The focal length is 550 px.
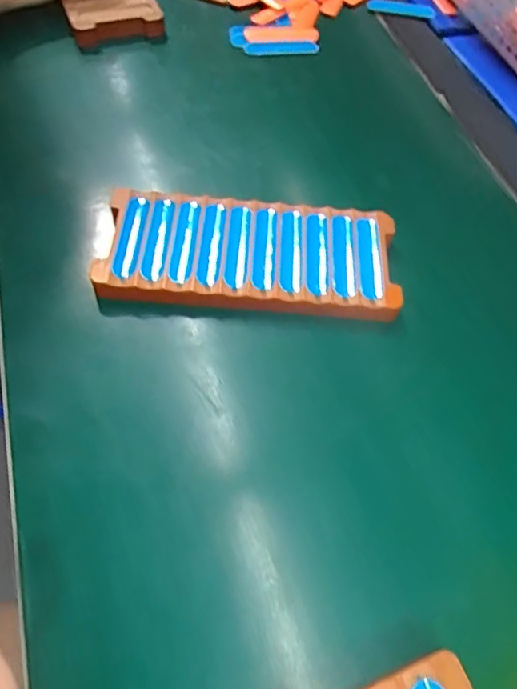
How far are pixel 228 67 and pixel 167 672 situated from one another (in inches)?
16.35

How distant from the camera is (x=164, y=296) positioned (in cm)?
31.0

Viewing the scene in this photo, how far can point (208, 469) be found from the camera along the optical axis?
0.895 feet

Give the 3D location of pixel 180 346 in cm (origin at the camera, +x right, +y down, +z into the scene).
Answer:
(-4.3, 0.1, 30.4)

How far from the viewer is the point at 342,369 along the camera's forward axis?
312 mm

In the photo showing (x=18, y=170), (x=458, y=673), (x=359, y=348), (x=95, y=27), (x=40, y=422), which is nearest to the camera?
(x=458, y=673)

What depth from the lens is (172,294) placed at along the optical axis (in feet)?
1.014

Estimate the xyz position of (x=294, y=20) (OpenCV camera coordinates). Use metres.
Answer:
(0.033, -0.292, 0.476)

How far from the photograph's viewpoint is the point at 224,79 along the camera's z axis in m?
0.430

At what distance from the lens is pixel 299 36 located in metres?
0.462

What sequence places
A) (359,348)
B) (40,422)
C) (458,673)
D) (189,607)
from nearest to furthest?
(458,673) < (189,607) < (40,422) < (359,348)

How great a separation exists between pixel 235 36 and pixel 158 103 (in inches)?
3.71

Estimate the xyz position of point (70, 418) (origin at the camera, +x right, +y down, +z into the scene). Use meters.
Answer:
(-0.094, 0.037, 0.277)

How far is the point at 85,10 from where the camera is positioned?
428 millimetres

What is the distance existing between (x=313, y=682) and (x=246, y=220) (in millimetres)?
243

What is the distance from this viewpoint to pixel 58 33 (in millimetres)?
441

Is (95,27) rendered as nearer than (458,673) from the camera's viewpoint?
No

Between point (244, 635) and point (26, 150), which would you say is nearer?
point (244, 635)

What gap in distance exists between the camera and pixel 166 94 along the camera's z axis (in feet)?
1.410

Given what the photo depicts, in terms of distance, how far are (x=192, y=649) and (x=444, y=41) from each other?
0.516 m

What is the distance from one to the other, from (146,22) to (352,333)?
1.060ft

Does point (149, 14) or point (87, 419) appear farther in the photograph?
point (149, 14)
